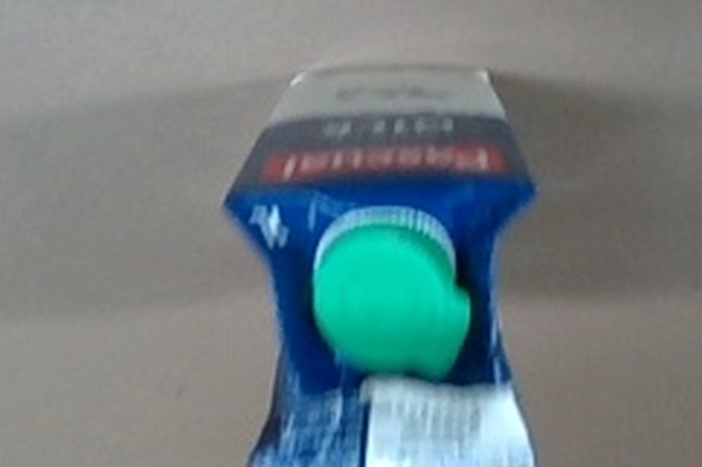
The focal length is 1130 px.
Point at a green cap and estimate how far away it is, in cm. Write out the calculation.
Pixel: (390, 303)
Opposite edges: (391, 210), (391, 372)
Apparent size = 372 − 210 = 162 px
True size ≈ 3.5 cm
Distance = focal length × true size / apparent size = 1130 × 3.5 / 162 = 24.4 cm
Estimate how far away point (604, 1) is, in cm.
41.8
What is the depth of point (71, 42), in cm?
41.9
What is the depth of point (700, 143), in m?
0.433
